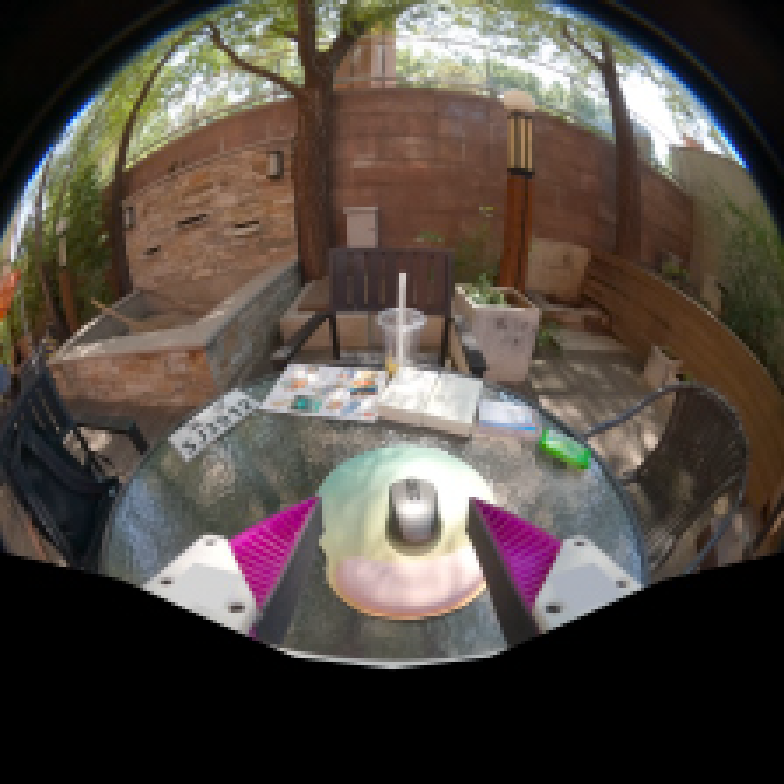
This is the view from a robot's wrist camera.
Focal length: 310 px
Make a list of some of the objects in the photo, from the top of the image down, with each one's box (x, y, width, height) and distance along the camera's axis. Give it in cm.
1. wooden lamp post: [497, 91, 39, 199], 171.6 cm
2. black chair: [273, 248, 213, 130], 112.0 cm
3. white stone planter: [455, 287, 87, 95], 167.9 cm
4. clear plastic cup: [378, 308, 49, 66], 53.2 cm
5. colorful sticker sheet: [259, 364, 129, 60], 55.2 cm
6. open book: [378, 368, 105, 70], 49.0 cm
7. white license plate sign: [168, 392, 91, 70], 43.5 cm
8. green plastic package: [539, 427, 53, 42], 41.8 cm
9. round pastel mouse pad: [318, 444, 176, 176], 26.5 cm
10. gray computer mouse: [388, 480, 50, 66], 31.8 cm

